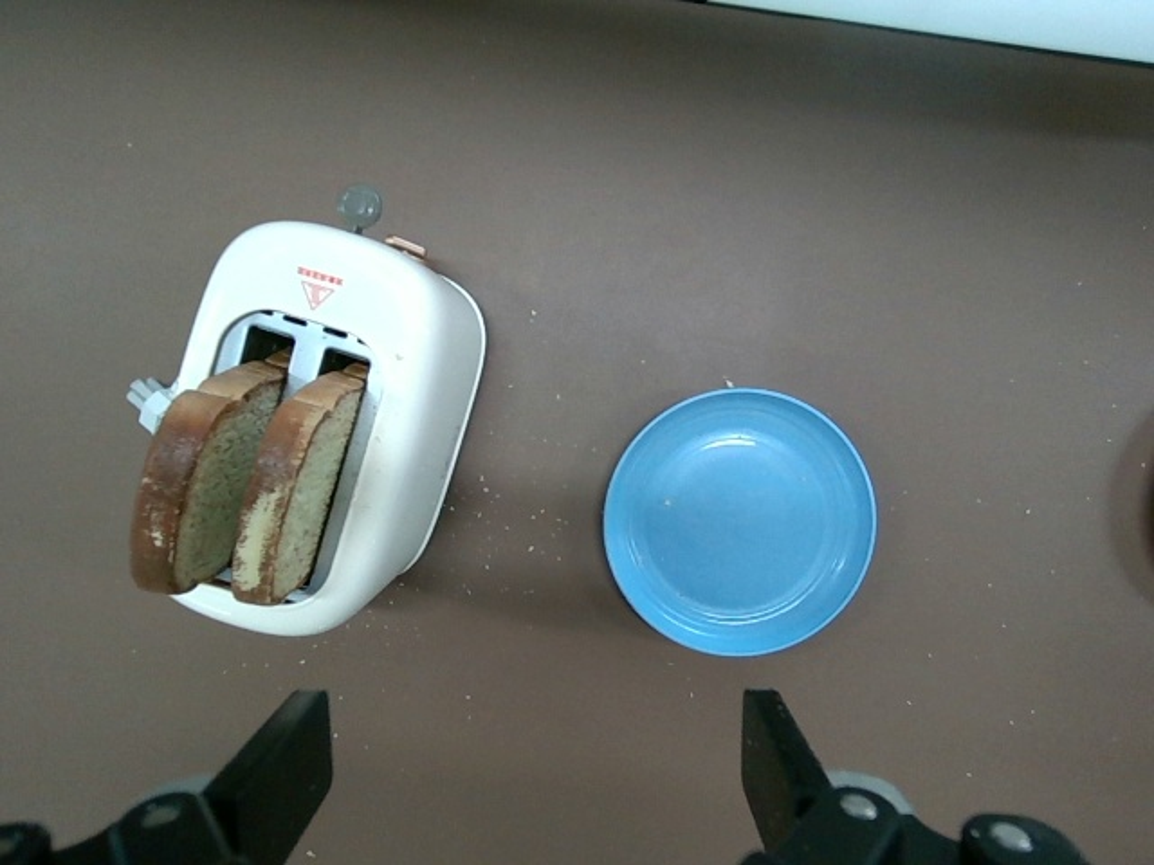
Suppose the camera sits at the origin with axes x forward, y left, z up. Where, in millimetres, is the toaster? (357, 131, 76)
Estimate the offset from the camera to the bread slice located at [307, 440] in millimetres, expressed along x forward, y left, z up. (296, 117, 0)
